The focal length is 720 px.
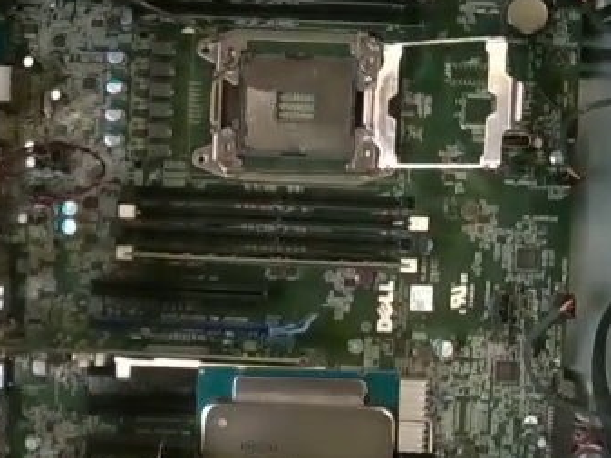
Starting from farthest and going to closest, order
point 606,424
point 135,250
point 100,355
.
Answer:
point 606,424, point 135,250, point 100,355

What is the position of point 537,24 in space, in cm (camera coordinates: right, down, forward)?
(11.6, -10.3, 37.5)

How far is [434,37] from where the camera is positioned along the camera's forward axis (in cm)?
37.6

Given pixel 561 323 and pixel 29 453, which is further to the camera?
pixel 561 323

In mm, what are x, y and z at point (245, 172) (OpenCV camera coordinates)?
(-31, -28, 365)

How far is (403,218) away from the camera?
370 millimetres

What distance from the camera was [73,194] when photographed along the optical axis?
14.02 inches

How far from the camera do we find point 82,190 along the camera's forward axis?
356mm

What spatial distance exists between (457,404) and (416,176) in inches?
4.73

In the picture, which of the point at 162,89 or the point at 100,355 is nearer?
the point at 100,355

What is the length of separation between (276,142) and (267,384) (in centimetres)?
22.0

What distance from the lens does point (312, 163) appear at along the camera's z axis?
369 millimetres

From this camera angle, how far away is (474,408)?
37.6cm

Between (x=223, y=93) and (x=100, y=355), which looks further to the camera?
(x=223, y=93)

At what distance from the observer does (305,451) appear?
157 mm

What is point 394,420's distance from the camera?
16.0 cm

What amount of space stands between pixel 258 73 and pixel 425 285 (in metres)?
0.138

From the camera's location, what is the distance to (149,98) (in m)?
0.359

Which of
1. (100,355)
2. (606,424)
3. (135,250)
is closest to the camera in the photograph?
(100,355)

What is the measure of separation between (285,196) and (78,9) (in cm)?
14.3

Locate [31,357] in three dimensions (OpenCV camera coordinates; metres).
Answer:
(-0.142, 0.067, 0.358)

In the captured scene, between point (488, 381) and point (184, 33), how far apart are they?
238mm

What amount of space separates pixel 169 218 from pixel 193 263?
0.026 metres
